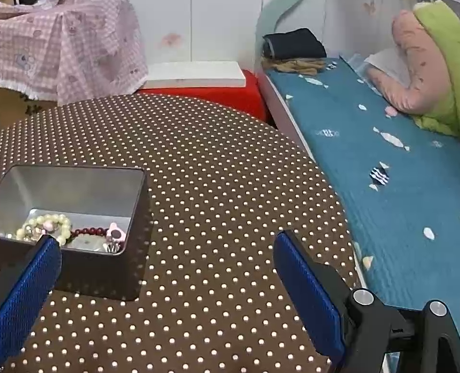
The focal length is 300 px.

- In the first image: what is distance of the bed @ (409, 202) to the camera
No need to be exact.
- ~31 inches
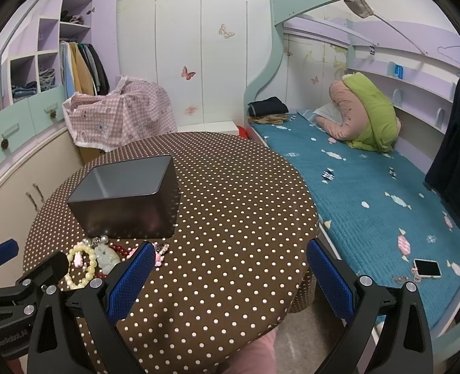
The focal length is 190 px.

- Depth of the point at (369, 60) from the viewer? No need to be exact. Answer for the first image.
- ~55 inches
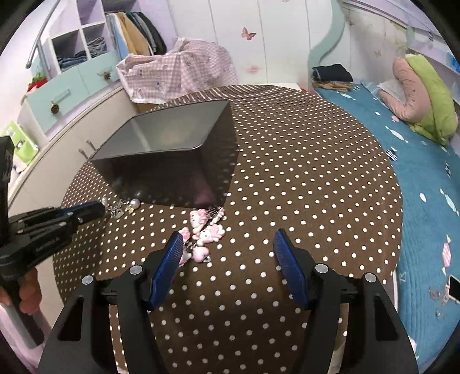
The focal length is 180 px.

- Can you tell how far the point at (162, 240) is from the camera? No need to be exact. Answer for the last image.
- ~6 inches
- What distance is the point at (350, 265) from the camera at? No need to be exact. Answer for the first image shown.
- ~11 inches
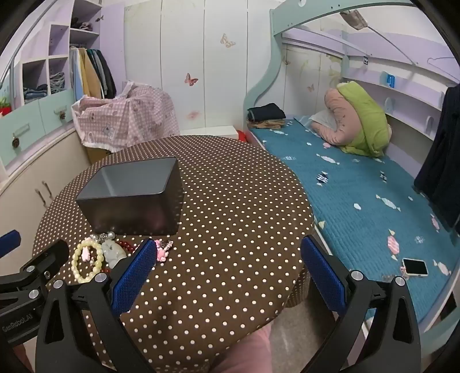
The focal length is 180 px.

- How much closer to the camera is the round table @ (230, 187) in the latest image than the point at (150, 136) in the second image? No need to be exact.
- 33 inches
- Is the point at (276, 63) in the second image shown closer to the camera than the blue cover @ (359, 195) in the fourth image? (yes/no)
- no
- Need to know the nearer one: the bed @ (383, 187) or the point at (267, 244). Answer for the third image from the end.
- the point at (267, 244)
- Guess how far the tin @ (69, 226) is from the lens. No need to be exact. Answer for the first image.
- ~10 inches
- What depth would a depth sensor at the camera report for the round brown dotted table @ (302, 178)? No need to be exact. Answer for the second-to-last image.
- ~7 inches
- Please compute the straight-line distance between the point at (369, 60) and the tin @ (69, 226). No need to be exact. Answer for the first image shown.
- ~65 inches
